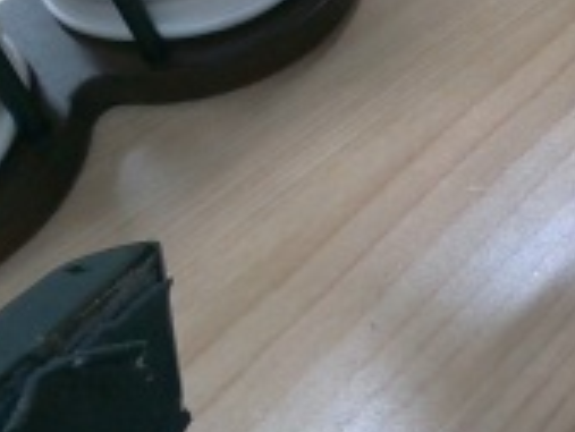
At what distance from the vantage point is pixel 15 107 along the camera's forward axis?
20.0 centimetres

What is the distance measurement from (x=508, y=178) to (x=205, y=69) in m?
0.088

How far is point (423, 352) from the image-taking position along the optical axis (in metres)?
0.156

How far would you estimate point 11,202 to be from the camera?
0.647 ft

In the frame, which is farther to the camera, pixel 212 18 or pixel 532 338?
pixel 212 18

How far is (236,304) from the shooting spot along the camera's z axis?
6.93 inches

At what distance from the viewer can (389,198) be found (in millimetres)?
185

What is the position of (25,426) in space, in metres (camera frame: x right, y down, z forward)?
(-0.024, 0.020, 0.074)

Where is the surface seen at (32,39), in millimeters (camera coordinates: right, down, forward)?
(-70, -49, 236)

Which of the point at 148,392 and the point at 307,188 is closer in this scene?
the point at 148,392

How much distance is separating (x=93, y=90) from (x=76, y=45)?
0.62 inches

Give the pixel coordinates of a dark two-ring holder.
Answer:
(222, 42)

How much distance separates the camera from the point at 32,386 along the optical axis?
0.075m

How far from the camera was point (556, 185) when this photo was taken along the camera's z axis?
0.176 m

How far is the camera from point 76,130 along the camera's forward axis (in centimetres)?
21.6

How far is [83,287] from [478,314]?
0.095 meters

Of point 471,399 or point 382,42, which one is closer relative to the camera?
point 471,399

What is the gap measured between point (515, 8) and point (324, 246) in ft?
0.325
